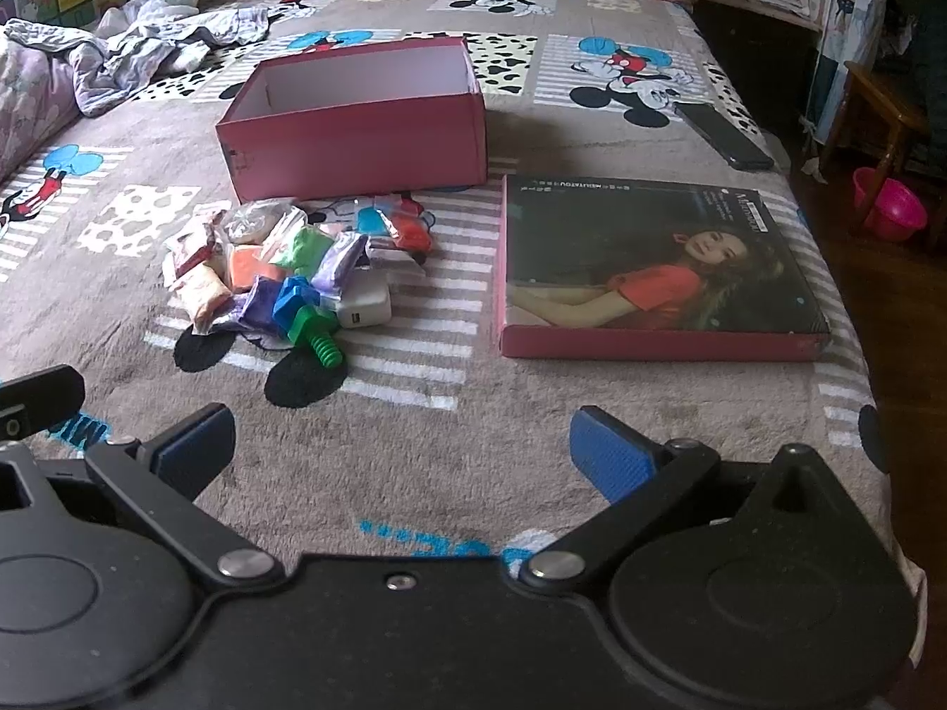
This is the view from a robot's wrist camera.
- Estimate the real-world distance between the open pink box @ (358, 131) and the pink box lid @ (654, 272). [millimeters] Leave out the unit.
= 305
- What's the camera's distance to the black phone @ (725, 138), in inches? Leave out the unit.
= 22.9
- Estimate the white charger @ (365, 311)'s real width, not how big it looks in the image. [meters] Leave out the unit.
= 0.044
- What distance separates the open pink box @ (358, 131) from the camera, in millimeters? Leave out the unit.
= 500
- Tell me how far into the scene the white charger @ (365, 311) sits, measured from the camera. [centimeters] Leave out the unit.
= 41.0
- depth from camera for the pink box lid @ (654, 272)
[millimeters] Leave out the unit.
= 385
